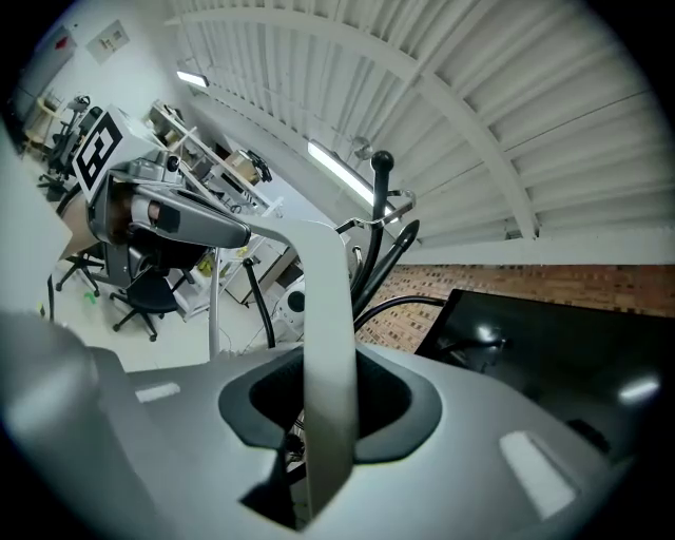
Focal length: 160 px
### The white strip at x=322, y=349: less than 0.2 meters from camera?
yes

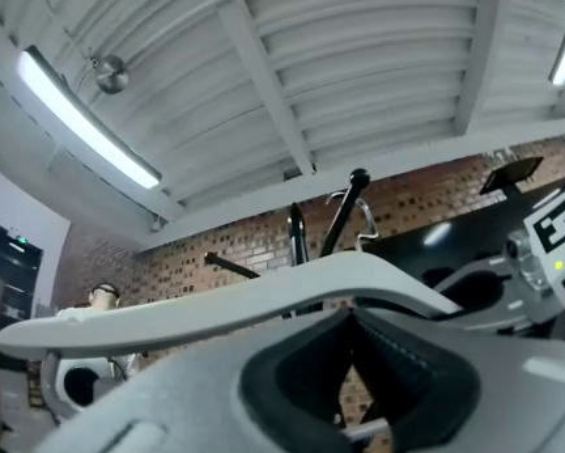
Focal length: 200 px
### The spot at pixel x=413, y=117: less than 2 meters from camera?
yes

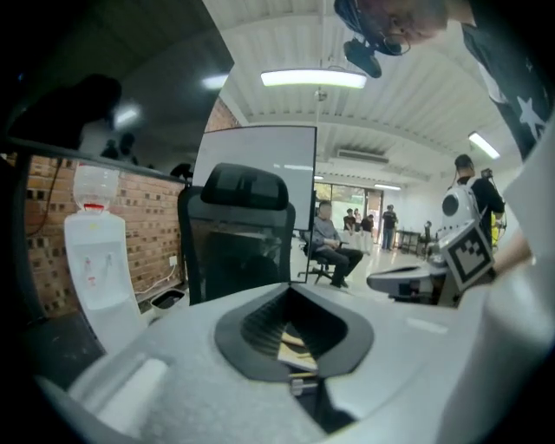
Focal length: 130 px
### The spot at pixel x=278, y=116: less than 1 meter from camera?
no

